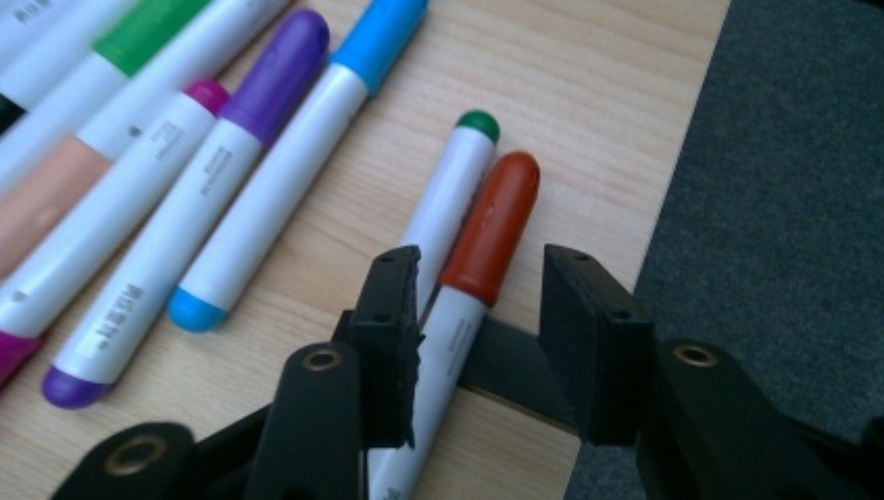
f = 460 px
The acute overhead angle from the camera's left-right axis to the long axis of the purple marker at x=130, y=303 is 63 degrees.
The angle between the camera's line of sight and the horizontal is 76 degrees.
